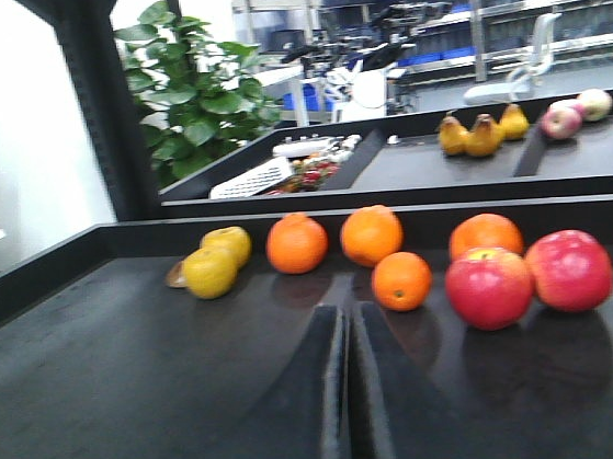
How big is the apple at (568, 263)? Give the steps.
True size ≈ 9.2 cm
Opposite edges: (558, 232), (585, 311)
Size in the image = √((585 − 558)² + (311 − 232)²) = 83 px
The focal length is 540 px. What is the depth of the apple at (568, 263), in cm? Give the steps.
Depth = focal length × true size ÷ size in the image = 540 × 9.2 ÷ 83 = 59.9 cm
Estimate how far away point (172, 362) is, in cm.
69.3
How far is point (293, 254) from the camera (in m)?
0.850
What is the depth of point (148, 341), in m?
0.757
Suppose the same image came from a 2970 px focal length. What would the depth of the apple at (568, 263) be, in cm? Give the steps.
Depth = focal length × true size ÷ size in the image = 2970 × 9.2 ÷ 83 = 329.2 cm
